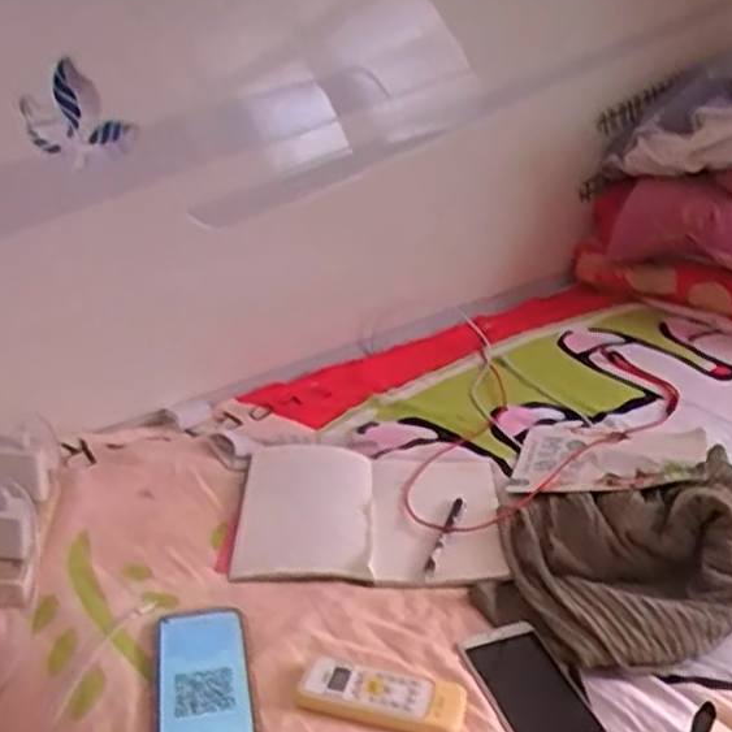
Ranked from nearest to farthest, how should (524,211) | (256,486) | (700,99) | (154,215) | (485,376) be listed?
(256,486), (154,215), (485,376), (700,99), (524,211)

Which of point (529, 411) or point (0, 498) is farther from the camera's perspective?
point (529, 411)

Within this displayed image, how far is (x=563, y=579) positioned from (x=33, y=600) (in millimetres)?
481

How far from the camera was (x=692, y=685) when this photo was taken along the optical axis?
0.716m

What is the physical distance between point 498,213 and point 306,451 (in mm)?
651

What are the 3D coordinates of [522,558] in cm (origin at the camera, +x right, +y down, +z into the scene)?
(14.9, 18.3, 83.4)

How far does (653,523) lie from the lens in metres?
0.843

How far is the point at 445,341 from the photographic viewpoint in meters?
1.279

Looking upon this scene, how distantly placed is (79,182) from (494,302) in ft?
2.294

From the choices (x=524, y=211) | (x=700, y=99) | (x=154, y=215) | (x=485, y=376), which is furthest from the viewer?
(x=524, y=211)

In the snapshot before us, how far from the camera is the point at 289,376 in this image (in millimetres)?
1217

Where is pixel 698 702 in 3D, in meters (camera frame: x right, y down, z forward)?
(0.269, 0.272, 0.703)

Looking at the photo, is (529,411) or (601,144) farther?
(601,144)

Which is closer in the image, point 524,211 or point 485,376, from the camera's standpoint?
point 485,376

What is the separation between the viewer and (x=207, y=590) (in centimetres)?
83.0

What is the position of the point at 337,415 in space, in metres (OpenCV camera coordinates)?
(-0.035, 0.061, 1.091)

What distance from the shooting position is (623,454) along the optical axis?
99.8 cm

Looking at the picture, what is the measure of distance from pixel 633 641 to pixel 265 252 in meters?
0.696

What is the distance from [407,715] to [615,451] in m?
0.446

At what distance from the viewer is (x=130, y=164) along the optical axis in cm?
101.3

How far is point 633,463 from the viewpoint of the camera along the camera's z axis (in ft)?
3.212

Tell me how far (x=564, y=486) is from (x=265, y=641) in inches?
14.35

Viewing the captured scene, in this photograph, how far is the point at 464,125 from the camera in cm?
136.0
